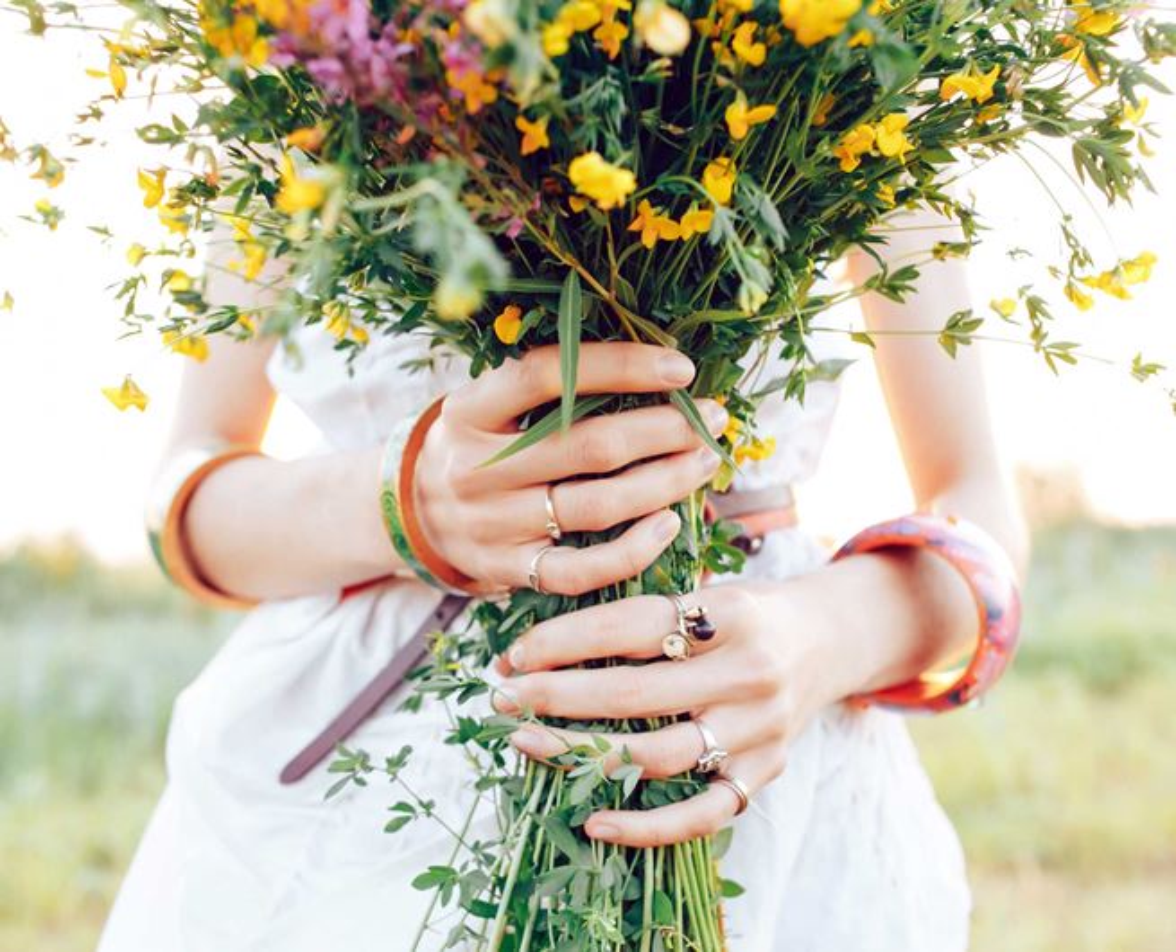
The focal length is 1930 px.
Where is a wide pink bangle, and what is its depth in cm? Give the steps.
Pixel: (984, 591)
Endpoints: (943, 516), (961, 705)
Apparent span = √((961 - 943)² + (705 - 516)²) = 190 px
True span ≈ 7.4 cm
Distance from the camera = focal length · true span / apparent span = 1930 · 7.4 / 190 = 75.2 cm
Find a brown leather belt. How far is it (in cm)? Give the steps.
Pixel: (451, 608)
Endpoints: (279, 776), (789, 489)
Apparent span = √((789 - 279)² + (776 - 489)²) = 585 px
True span ≈ 22.9 cm
Distance from the camera = focal length · true span / apparent span = 1930 · 22.9 / 585 = 75.6 cm
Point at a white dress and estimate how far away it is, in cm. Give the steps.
Pixel: (358, 875)
Endpoints: (171, 731), (939, 810)
Apparent span = √((939 - 171)² + (810 - 731)²) = 772 px
True span ≈ 30.2 cm
Distance from the camera = focal length · true span / apparent span = 1930 · 30.2 / 772 = 75.5 cm
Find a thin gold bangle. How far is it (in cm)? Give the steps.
Pixel: (173, 516)
Endpoints: (187, 449), (193, 597)
Apparent span = √((193 - 187)² + (597 - 449)²) = 148 px
True span ≈ 6.1 cm
Distance from the camera = focal length · true span / apparent span = 1930 · 6.1 / 148 = 79.5 cm
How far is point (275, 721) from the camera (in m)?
0.761
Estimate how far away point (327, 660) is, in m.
0.773
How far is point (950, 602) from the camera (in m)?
0.778
